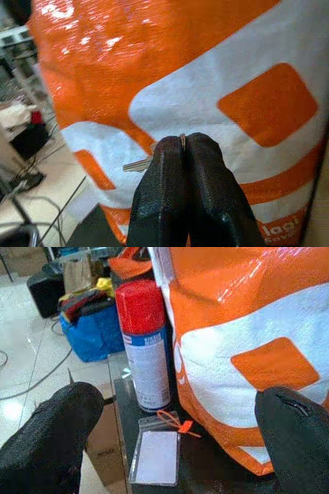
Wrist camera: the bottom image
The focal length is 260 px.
**Question:** What's the distance to point x=319, y=367 from the camera position? No need to be exact. Answer in a sentence.
**Answer:** I'd say 21 cm.

**Question:** How distant is the plastic sleeve at x=155, y=457 from the red-capped spray can at x=141, y=347? No need to be exact. Answer in a sentence.
**Answer:** I'd say 14 cm.

**Question:** Find the distance between point x=120, y=430 and point x=192, y=392. No need to be exact. Tell me briefly.
**Answer:** roughly 16 cm

**Question:** Along the viewing direction, how far away is the red-capped spray can at x=141, y=347? No need to be exact. Tell me briefly.
**Answer:** Around 32 cm.

**Question:** Using depth, how far is point x=117, y=379 from point x=126, y=437? No need to be exact. Answer in a sentence.
**Answer:** It comes to 14 cm.

**Question:** Point x=248, y=481 and point x=126, y=437: how much farther off is the second one? No need to be exact. Tell me briefly.
**Answer:** Estimated 7 cm.

